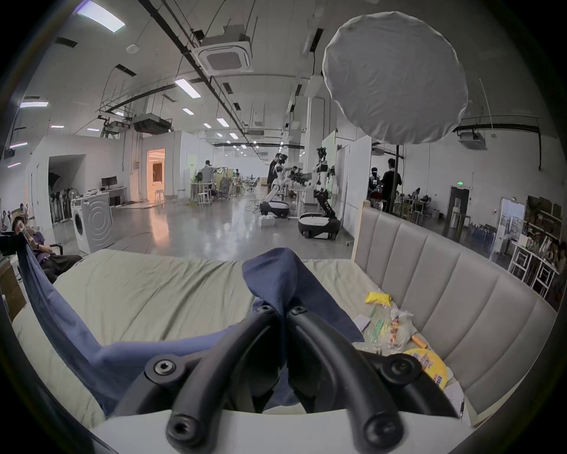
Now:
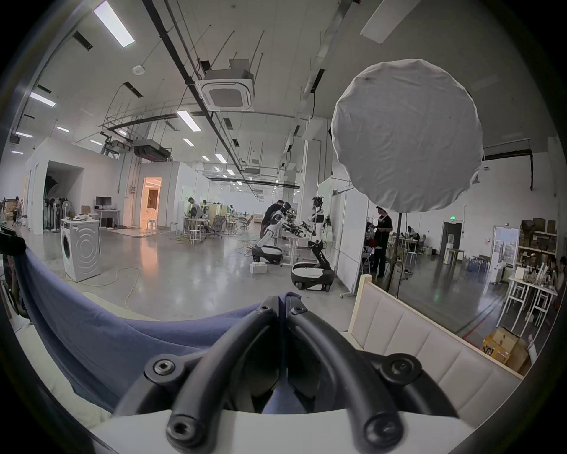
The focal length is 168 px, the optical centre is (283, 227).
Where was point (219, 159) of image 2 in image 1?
[221, 124]
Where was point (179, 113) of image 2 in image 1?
[177, 82]
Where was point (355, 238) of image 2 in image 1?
[359, 190]
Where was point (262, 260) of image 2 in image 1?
[270, 214]
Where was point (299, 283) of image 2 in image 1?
[306, 231]
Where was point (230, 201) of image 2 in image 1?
[235, 165]
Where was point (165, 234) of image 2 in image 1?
[173, 202]
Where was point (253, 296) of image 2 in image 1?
[263, 245]
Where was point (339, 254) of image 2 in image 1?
[344, 205]
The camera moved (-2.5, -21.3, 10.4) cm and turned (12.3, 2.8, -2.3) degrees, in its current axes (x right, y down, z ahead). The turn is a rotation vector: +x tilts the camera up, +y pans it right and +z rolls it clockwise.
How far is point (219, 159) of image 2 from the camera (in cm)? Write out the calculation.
Same point in image 1: (221, 124)
Lens distortion: too large to triangulate
Depth by eye ≈ 673.3 cm
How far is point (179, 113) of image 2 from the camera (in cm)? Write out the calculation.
Same point in image 1: (177, 82)
Lens distortion: too large to triangulate
Depth by eye ≈ 293.9 cm
